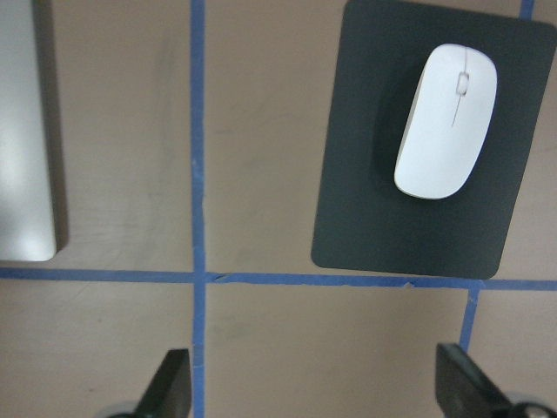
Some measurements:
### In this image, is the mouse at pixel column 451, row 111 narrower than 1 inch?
no

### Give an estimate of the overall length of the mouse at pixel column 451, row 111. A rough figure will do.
4 inches

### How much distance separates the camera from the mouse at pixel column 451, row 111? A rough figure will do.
12 inches

